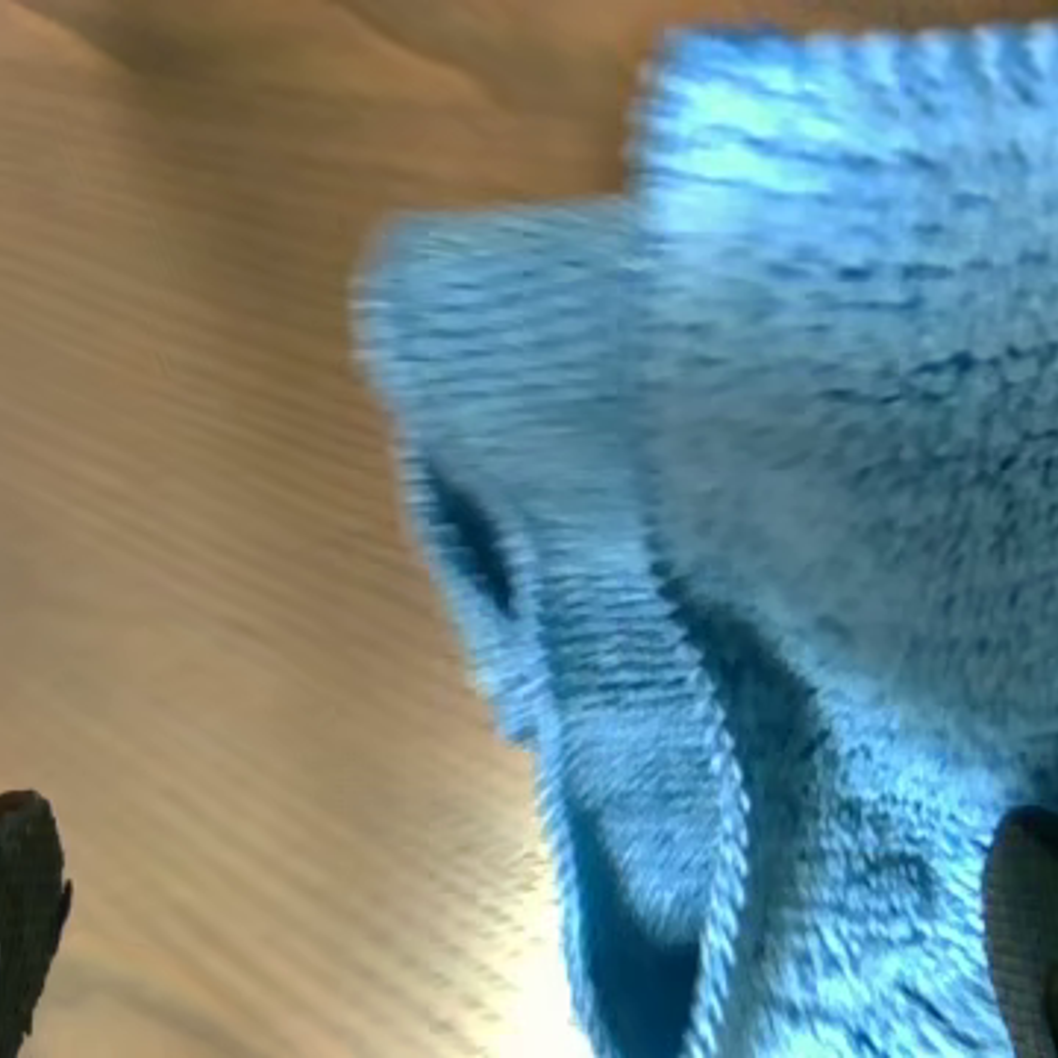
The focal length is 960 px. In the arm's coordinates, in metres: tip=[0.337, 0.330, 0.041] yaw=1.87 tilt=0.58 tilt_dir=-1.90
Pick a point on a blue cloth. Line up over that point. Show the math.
Blue cloth: pixel (930, 424)
Spot straight below the gripper: (649, 757)
Gap right in the image ≈ 0.033 m
Gap up in the image ≈ 0.045 m
Image right, in the arm's axes = (cos(yaw), sin(yaw)) = (cos(1.87), sin(1.87)) = (-0.295, 0.956)
Image up, in the arm's axes = (-sin(yaw), cos(yaw)) = (-0.956, -0.295)
Move = gap right × image right + gap up × image up = 0.033 × (-0.295, 0.956) + 0.045 × (-0.956, -0.295) = (-0.053, 0.018) m
Goal = tip + move = (0.337, 0.330) + (-0.053, 0.018) = (0.284, 0.348) m
Distance to move = √((-0.053)² + 0.018²) = 0.056 m
Lined up already (within 0.02 m)? 0.056 ≥ 0.02, so no
